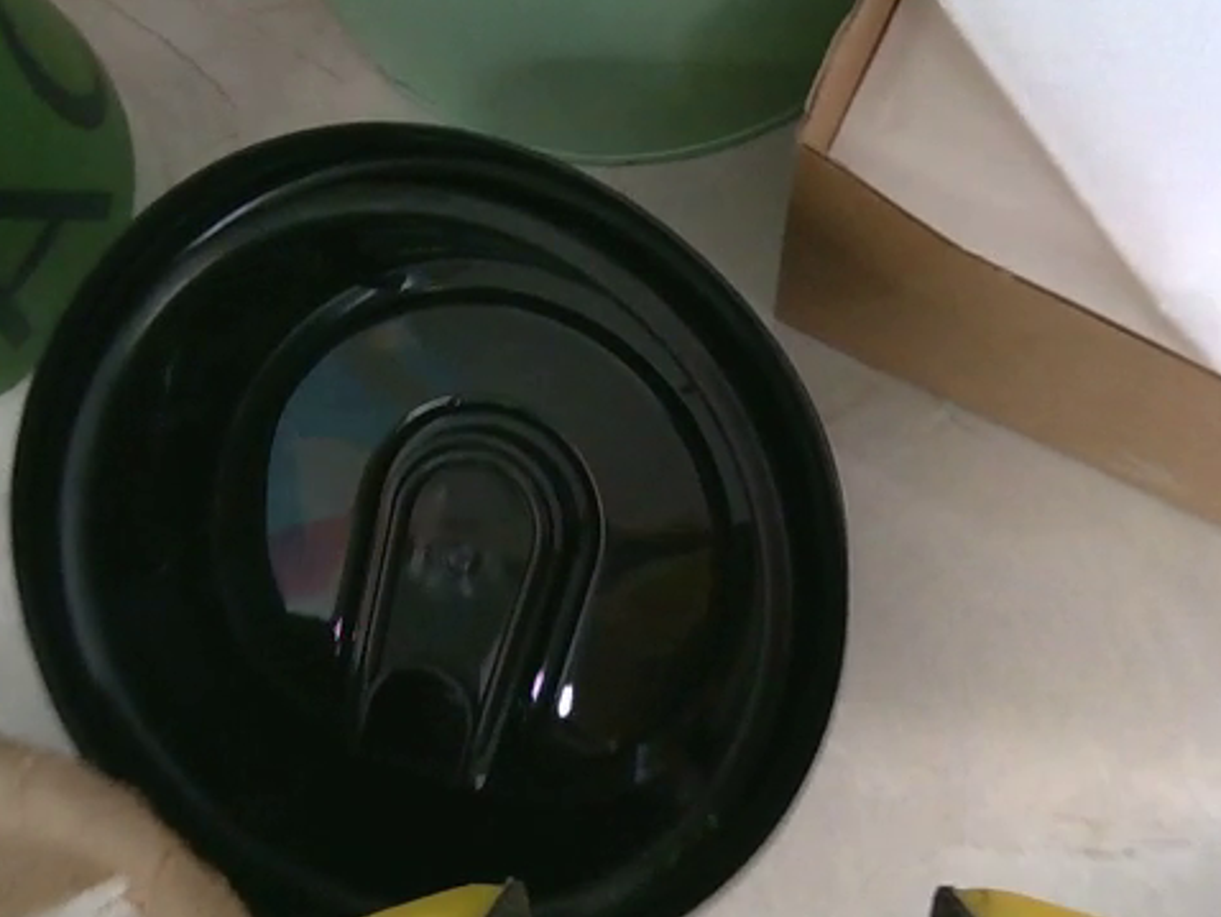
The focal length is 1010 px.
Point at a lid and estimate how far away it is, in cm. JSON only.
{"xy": [427, 532], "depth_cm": 11.9}
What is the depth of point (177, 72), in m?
0.15
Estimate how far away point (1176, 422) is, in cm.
11.3
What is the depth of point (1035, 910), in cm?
8.3
